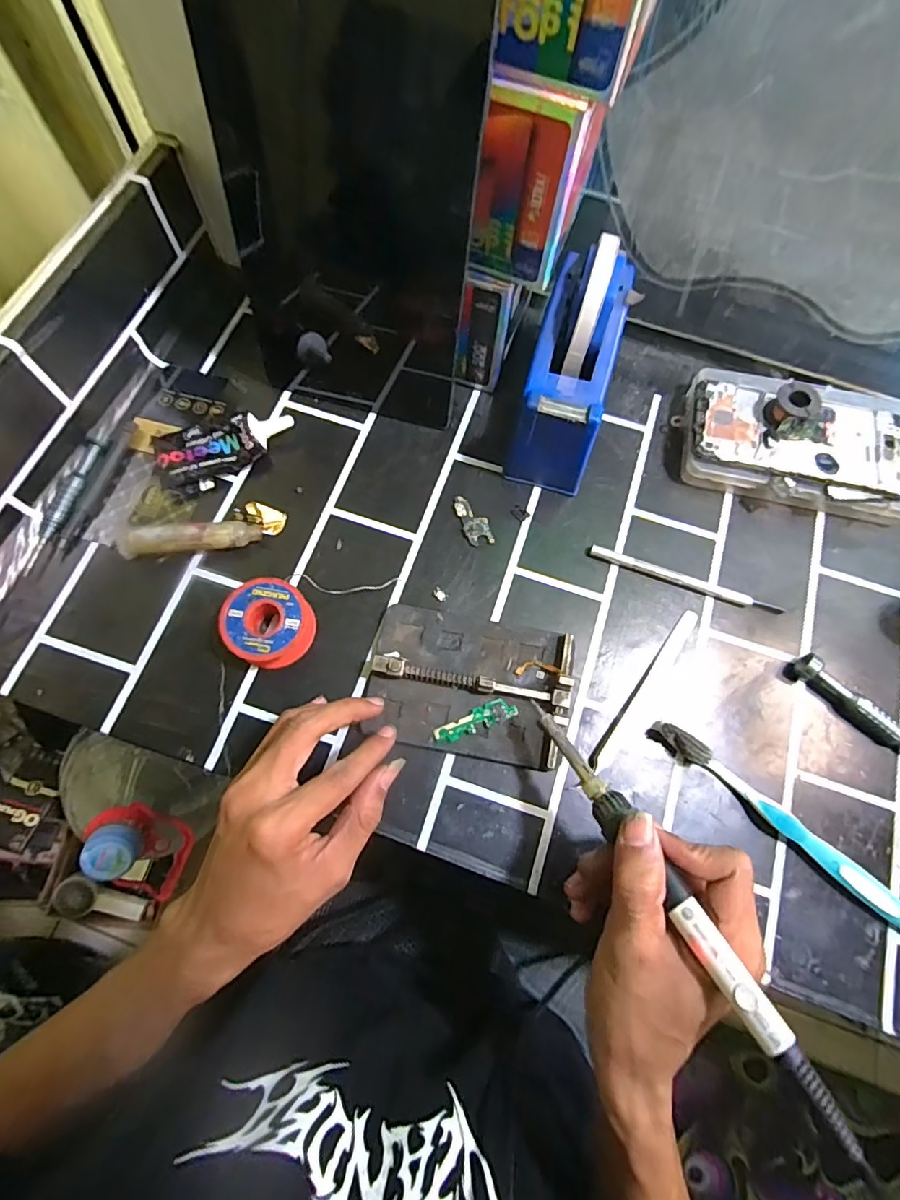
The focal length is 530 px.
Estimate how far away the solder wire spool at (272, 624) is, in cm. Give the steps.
Edge pixels: (216, 623), (317, 623)
Actual span parallel to the image plane ≈ 6.5 cm
Span in the image = 317 - 216 = 101 px
Depth = focal length · actual span / span in the image = 530 · 6.5 / 101 = 34.1 cm
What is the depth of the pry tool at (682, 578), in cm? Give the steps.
Edge pixels: (586, 550), (782, 614)
Actual span parallel to the image plane ≈ 14.7 cm
Span in the image = √((782 - 586)² + (614 - 550)²) = 206 px
Depth = focal length · actual span / span in the image = 530 · 14.7 / 206 = 37.8 cm
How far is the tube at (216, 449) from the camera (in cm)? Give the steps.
Edge pixels: (154, 464), (294, 424)
Actual span parallel to the image plane ≈ 10.6 cm
Span in the image = √((294 - 154)² + (464 - 424)²) = 146 px
Depth = focal length · actual span / span in the image = 530 · 10.6 / 146 = 38.5 cm
